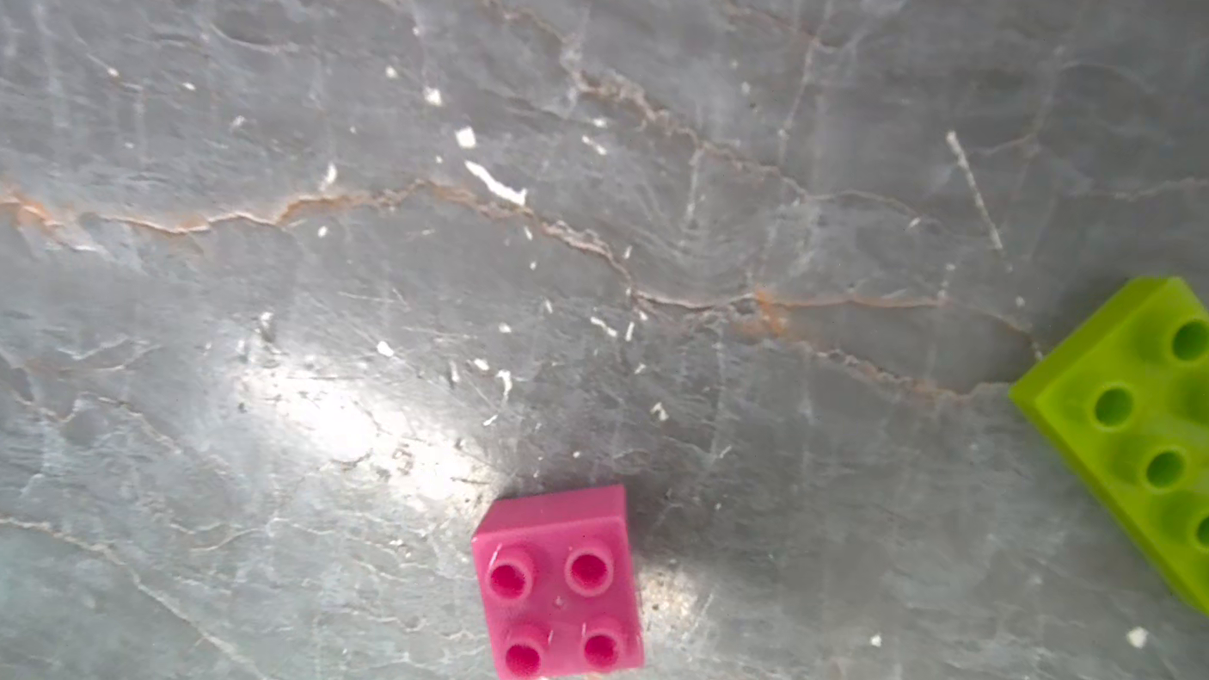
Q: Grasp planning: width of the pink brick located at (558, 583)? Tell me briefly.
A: 3.1 cm
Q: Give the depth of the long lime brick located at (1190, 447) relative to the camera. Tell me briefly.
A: I'd estimate 11.0 cm.
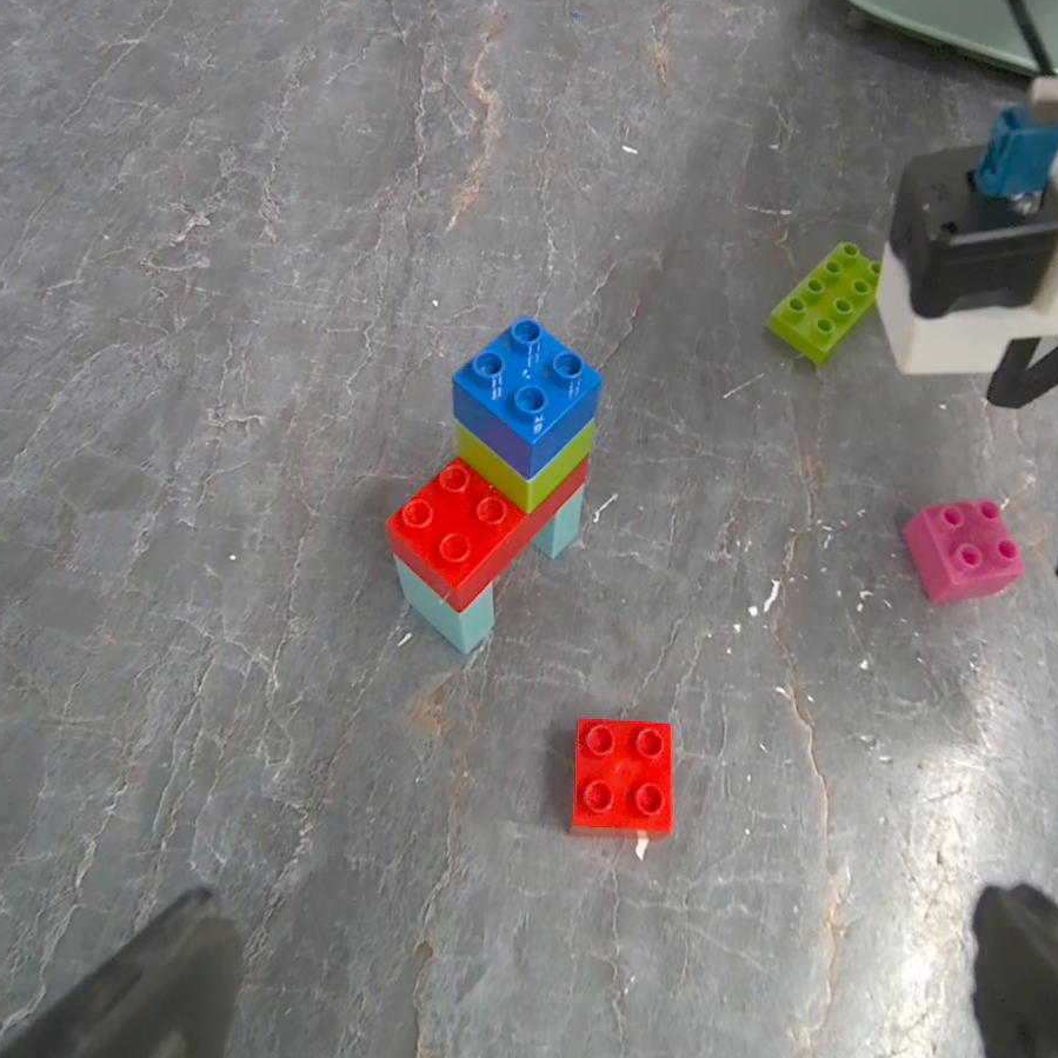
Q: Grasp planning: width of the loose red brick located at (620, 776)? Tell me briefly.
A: 3.2 cm
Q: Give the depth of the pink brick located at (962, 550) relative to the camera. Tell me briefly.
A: I'd estimate 30.3 cm.
